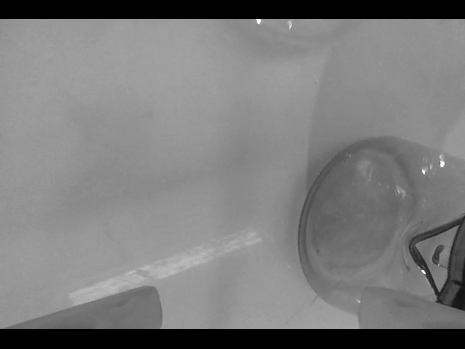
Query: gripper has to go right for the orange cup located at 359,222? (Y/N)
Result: Y
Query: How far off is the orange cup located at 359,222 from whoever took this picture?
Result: around 19.5cm
